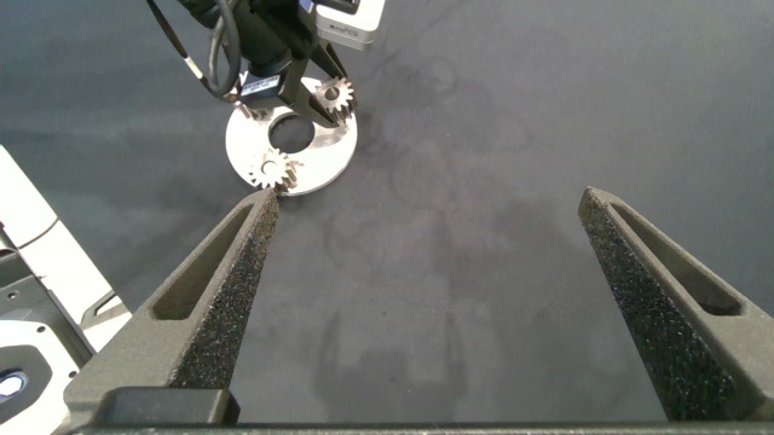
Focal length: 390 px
- What's the actual width across the gear at (334, 94)?
- approximately 1.5 inches
- What's the camera depth reading for the gear at (334, 94)?
- approximately 15.4 inches
